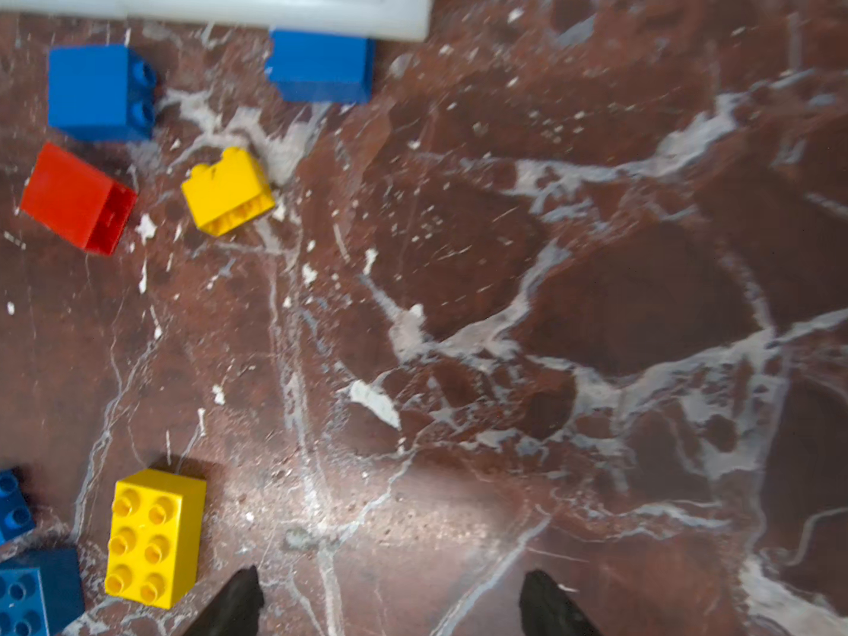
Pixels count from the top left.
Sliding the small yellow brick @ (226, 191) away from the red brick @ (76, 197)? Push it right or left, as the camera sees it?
right
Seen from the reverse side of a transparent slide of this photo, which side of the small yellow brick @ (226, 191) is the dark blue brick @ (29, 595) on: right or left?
right
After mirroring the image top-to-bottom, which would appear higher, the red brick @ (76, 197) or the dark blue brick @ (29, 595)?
the dark blue brick
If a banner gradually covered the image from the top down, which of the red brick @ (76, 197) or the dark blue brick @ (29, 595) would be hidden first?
the red brick
